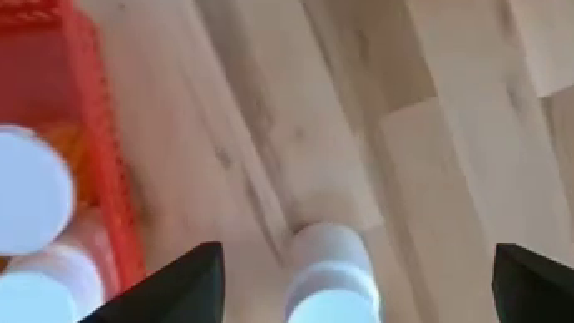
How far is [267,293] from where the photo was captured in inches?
10.62

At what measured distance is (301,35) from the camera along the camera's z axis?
0.243 m

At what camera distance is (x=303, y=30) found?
0.795ft

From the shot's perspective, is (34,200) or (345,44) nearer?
(34,200)

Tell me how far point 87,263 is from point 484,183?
180mm

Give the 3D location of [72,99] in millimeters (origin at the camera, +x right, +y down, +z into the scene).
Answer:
(-97, -28, 249)

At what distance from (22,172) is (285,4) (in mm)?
127

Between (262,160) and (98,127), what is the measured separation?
76 mm

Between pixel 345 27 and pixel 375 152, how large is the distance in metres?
0.059

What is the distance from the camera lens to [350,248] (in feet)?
0.769

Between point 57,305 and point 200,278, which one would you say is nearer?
point 200,278

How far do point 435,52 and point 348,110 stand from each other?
4.7 cm

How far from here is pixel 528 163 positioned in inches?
9.95

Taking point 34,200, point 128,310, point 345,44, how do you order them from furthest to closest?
point 345,44 → point 34,200 → point 128,310

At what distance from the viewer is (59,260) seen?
0.652 feet

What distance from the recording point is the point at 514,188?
0.255 metres

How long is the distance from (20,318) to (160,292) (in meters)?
0.139

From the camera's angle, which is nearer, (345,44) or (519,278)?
(519,278)

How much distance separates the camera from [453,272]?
0.265 m

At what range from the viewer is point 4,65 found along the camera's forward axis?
0.812 ft

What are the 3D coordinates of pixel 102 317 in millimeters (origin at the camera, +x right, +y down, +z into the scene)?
(-25, 21, 74)

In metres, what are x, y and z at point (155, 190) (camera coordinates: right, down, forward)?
(-0.062, 0.014, 0.259)

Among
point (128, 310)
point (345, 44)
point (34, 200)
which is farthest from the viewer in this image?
point (345, 44)
